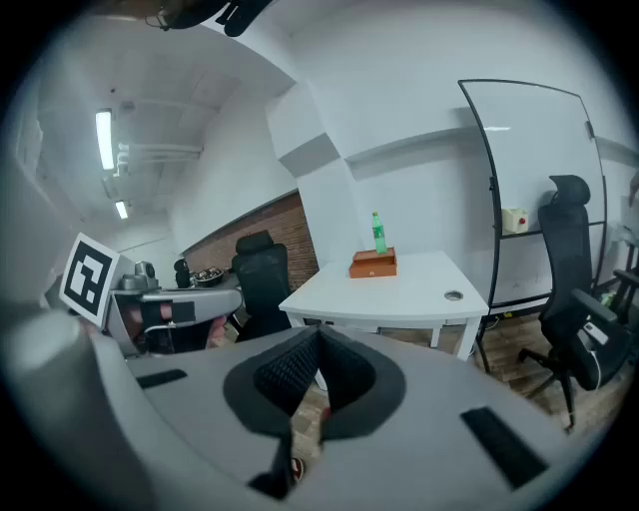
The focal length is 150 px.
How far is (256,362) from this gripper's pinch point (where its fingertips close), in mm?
54

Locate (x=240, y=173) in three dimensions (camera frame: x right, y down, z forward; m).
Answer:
(-0.884, -0.888, 1.464)

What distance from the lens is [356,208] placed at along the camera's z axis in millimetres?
996

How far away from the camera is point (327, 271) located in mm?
970

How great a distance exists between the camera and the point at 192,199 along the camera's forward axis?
220.6 centimetres

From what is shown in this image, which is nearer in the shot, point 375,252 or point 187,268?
point 375,252

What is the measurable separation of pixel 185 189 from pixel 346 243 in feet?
10.999

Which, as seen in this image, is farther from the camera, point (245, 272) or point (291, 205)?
point (291, 205)

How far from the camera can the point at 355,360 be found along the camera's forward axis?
0.226 feet

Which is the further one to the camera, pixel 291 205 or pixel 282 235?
pixel 282 235

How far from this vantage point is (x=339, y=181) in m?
0.964

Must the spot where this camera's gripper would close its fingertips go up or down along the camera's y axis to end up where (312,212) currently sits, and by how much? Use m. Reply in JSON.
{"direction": "up", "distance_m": 0.364}

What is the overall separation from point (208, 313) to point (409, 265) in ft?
2.812

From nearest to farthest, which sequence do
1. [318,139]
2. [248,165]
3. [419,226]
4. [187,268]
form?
[318,139], [419,226], [248,165], [187,268]

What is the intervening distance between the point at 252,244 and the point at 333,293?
2.885 ft

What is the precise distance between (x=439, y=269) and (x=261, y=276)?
4.018 ft

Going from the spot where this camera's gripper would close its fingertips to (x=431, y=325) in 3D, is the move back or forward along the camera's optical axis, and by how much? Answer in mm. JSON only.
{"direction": "forward", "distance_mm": 283}

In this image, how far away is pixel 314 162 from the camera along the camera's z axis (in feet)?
3.173

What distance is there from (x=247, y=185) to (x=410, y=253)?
1.702 m

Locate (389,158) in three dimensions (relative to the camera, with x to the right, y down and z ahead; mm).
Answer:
(506, -671, 914)

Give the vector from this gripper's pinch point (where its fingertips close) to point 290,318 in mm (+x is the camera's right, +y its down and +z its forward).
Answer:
(-137, 281, 600)

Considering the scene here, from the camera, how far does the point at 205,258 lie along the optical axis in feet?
9.319

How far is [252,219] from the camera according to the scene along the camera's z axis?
1.751m

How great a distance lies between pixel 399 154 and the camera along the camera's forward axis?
872mm

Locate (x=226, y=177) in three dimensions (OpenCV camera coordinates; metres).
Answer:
(-1.158, -0.938, 1.592)

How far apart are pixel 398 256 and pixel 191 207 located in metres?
3.386

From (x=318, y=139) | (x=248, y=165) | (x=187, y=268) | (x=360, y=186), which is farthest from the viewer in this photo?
(x=187, y=268)
